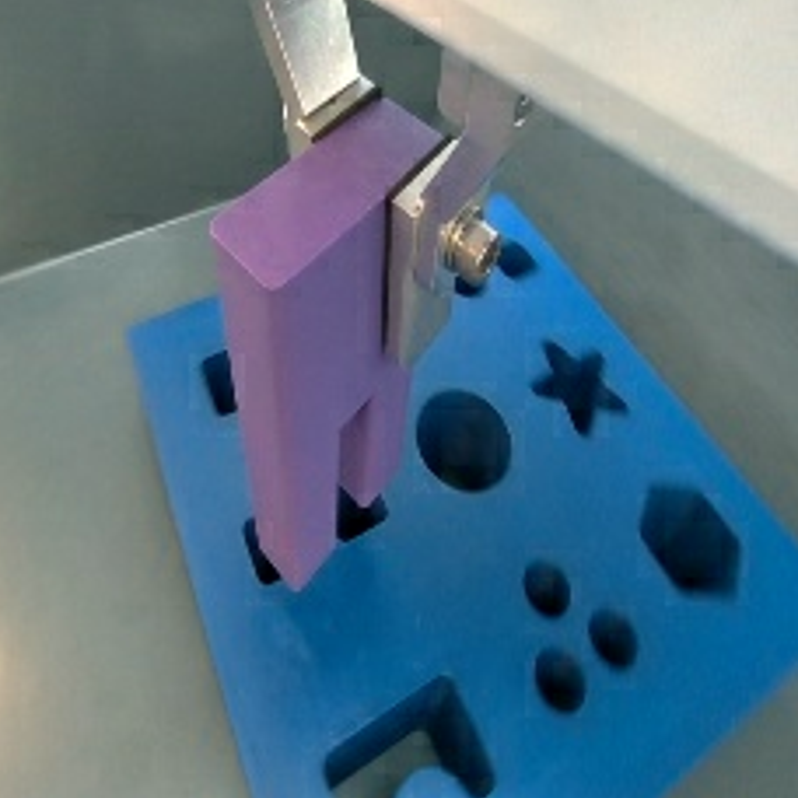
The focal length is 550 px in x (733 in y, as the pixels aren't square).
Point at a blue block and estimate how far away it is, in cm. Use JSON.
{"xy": [565, 586], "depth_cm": 21.3}
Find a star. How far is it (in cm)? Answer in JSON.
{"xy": [579, 386], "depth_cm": 28.0}
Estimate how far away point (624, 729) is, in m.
0.187
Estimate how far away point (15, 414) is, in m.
0.294
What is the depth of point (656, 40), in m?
0.061
